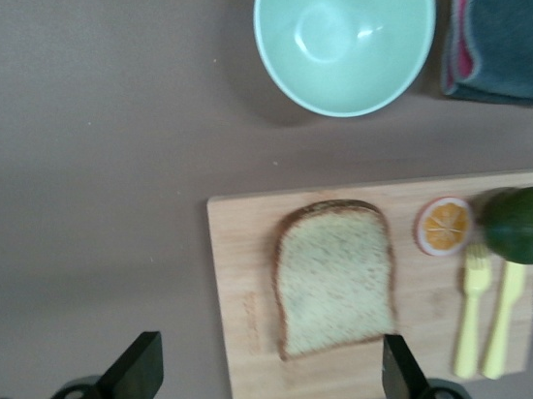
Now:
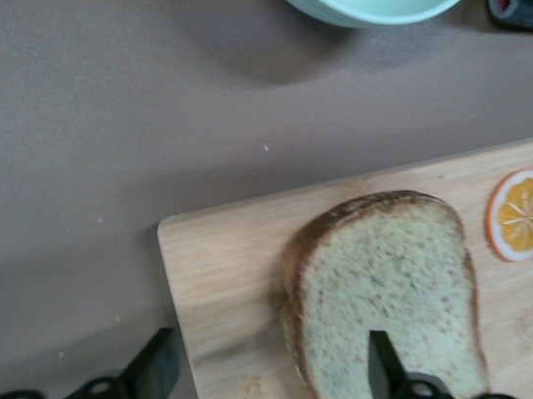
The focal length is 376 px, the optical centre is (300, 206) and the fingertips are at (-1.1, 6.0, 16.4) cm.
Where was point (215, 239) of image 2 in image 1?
[238, 213]
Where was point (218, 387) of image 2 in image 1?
[230, 294]
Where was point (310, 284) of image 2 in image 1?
[285, 246]
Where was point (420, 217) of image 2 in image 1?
[359, 219]
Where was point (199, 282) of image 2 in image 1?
[226, 234]
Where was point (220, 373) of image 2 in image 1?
[232, 286]
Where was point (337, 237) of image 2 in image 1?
[304, 223]
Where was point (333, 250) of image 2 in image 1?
[301, 230]
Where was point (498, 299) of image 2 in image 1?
[419, 278]
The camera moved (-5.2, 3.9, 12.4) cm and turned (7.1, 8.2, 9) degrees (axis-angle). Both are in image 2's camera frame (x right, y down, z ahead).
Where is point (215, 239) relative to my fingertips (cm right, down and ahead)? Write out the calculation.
In image 1: (238, 213)
Lens distortion: small
Corrected for the turn = (238, 213) rotated by (-7.1, -8.2, -9) degrees = (186, 275)
Disparity in y = 275 − 239 = 36 px
Pixels from centre = 275 − 206 = 69 px
Depth = (focal length × move down − pixels from centre × move ahead) / disparity = (376 × 3.9 − 69 × 12.4) / 36 = (1466.4 − 855.6) / 36 = 610.8 / 36 = 17.0 cm
Right of the camera = (x − centre x) × depth / focal length = (215 − 300) × 17.0 / 376 = -3.8 cm
Down from the camera = (y − centre y) × depth / focal length = (239 − 206) × 17.0 / 376 = 1.5 cm
From the fingertips = (right, down, depth) − fingertips = (-3.8, 1.5, 17.0) − (-1.1, 6.0, 16.4) = (-2.7, -4.5, 0.6) cm
Would closing now pinch that exact spot? no
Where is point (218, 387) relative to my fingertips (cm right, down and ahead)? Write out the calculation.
In image 1: (230, 294)
Lens distortion: small
Corrected for the turn = (230, 294) rotated by (-7.1, -8.2, -9) degrees = (188, 364)
Disparity in x = 188 − 218 = -30 px
Pixels from centre = 188 − 300 = -112 px
Depth = (focal length × move right − pixels from centre × move ahead) / disparity = (376 × (-5.2) − (-112) × 12.4) / (-30) = (-1955.2 − (-1388.8)) / (-30) = -566.4 / (-30) = 18.9 cm
Right of the camera = (x − centre x) × depth / focal length = (218 − 300) × 18.9 / 376 = -4.1 cm
Down from the camera = (y − centre y) × depth / focal length = (387 − 206) × 18.9 / 376 = 9.1 cm
From the fingertips = (right, down, depth) − fingertips = (-4.1, 9.1, 18.9) − (-1.1, 6.0, 16.4) = (-3.0, 3.1, 2.5) cm
Would closing now pinch that exact spot? no
